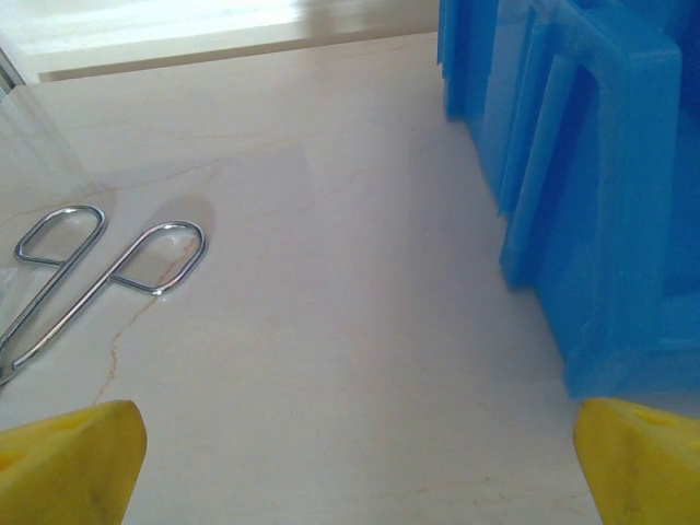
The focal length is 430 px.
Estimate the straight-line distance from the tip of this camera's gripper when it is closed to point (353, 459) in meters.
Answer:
0.062

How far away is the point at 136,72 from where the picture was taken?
1.238 feet

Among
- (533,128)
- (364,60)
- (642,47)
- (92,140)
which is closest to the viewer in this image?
(642,47)

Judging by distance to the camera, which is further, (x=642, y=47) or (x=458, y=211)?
(x=458, y=211)

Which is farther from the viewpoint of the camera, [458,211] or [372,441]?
[458,211]

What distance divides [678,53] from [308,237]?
6.38 inches

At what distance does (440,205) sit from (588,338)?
12.1cm

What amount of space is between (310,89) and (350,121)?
0.198 feet

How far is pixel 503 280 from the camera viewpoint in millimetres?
190

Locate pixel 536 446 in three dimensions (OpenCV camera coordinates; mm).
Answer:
(62, 62, 143)

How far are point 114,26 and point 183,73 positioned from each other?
88 mm

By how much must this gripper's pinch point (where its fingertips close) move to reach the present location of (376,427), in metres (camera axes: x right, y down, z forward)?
(0.008, 0.024, 0.060)

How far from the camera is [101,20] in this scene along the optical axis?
1.236ft

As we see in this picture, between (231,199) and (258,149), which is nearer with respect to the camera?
(231,199)

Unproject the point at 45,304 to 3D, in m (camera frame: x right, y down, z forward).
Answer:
(-0.147, 0.021, 0.206)

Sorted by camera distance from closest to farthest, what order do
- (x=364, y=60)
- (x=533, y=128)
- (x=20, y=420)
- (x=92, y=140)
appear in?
1. (x=533, y=128)
2. (x=20, y=420)
3. (x=92, y=140)
4. (x=364, y=60)

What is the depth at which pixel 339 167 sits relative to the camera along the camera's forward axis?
255 millimetres

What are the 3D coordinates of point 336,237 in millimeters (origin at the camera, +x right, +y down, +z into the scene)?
(-7, -12, 217)

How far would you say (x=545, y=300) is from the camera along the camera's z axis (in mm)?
169

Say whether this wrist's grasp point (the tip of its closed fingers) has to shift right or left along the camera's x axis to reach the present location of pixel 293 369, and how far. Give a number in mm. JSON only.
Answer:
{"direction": "left", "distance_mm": 24}

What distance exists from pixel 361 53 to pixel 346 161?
0.490 ft

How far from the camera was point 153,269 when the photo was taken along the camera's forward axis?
21.4 centimetres

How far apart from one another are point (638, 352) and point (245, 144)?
24.5cm

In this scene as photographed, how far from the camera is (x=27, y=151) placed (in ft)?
1.003

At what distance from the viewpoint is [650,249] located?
9.9cm

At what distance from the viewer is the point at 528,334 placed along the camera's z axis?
0.171 meters

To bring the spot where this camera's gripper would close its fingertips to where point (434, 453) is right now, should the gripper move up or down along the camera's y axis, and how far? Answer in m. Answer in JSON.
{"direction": "down", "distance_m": 0.030}
